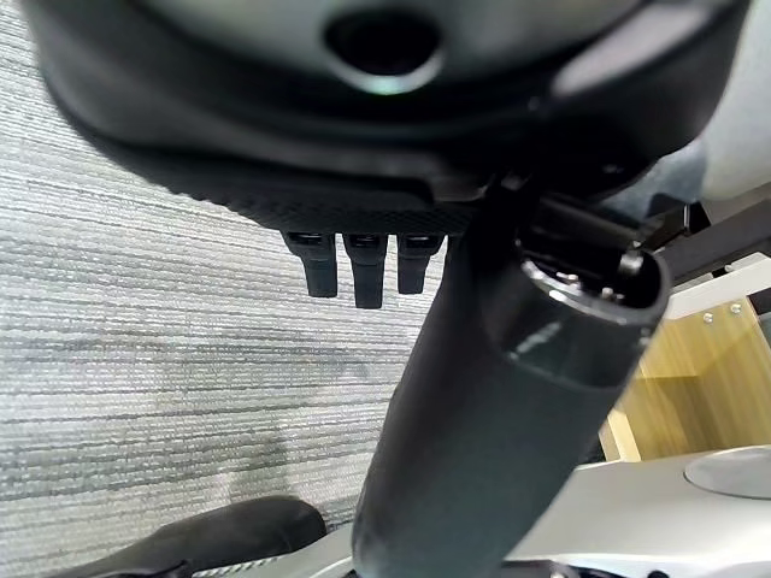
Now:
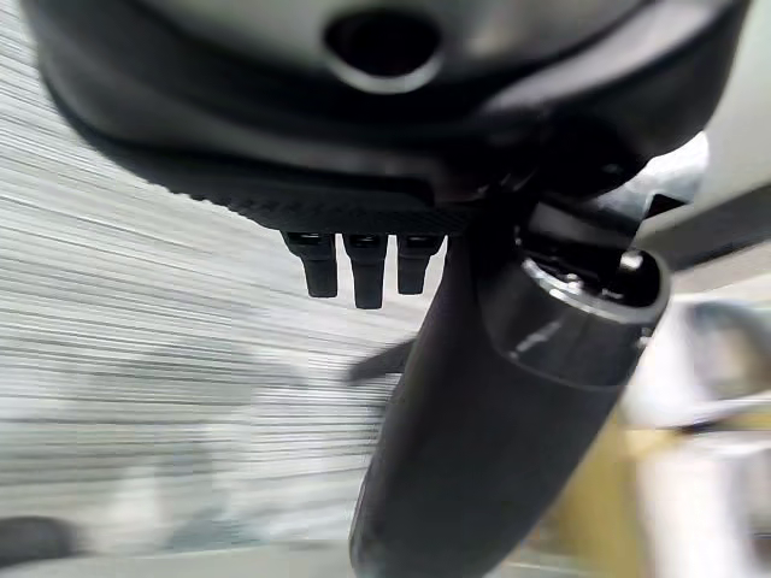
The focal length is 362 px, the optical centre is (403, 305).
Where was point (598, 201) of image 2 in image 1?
on the gripper
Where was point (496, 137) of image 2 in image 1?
on the gripper
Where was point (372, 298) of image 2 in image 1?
on the gripper
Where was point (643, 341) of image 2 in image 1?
on the gripper
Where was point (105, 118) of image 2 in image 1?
on the gripper
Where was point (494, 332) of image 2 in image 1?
on the gripper
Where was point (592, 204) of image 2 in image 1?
on the gripper
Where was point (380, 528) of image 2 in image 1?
on the gripper
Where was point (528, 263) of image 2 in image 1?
on the gripper
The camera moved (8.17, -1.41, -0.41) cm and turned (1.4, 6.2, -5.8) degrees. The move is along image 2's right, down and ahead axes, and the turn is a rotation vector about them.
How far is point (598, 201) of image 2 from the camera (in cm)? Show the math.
Match in image 1: it moves with the camera, so can't triangulate
Depth by eye ~ 6.0 cm
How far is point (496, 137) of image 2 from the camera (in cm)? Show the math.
Match in image 1: it moves with the camera, so can't triangulate
Depth by eye ~ 4.9 cm
